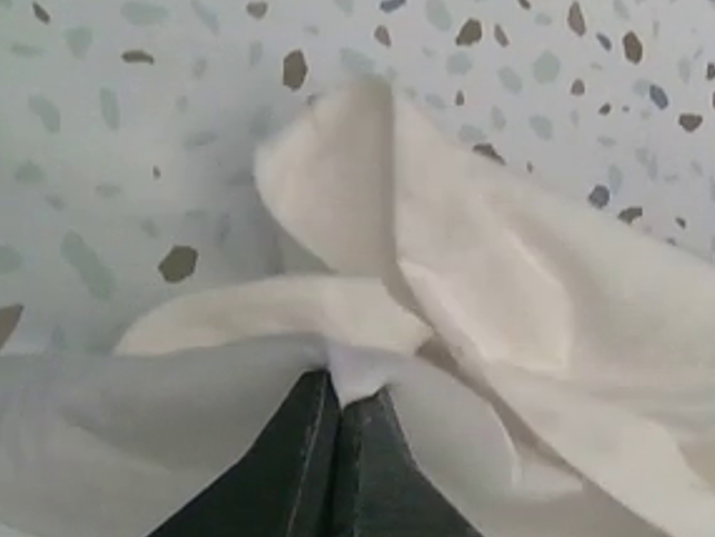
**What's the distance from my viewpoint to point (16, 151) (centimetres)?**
41.3 cm.

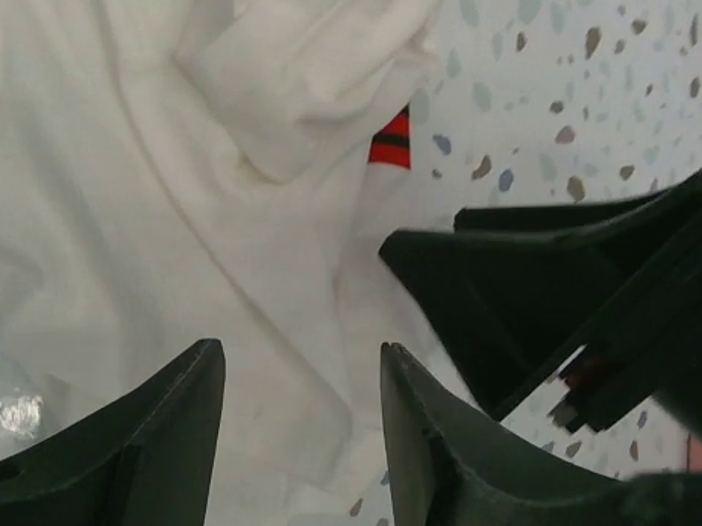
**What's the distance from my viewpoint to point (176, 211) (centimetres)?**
23.6 cm.

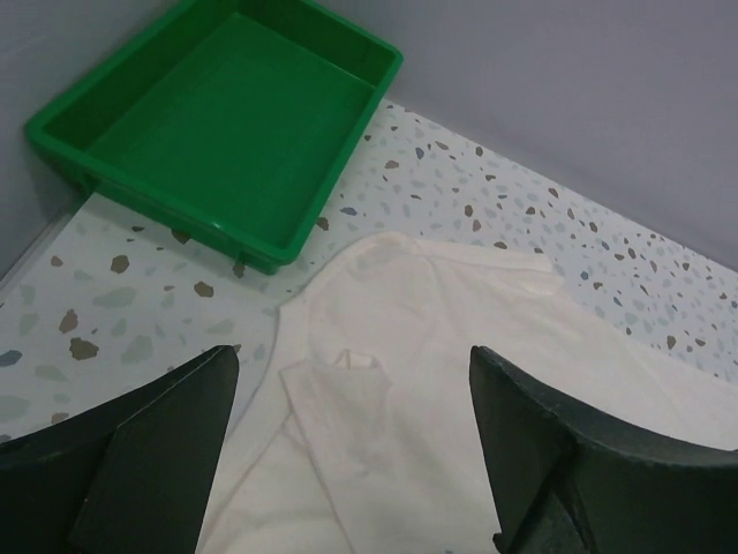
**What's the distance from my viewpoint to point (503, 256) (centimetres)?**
56.8 cm.

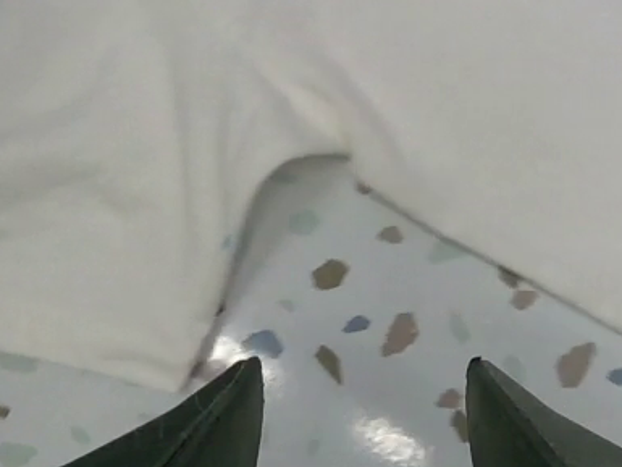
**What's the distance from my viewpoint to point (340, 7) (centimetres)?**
28.4 cm.

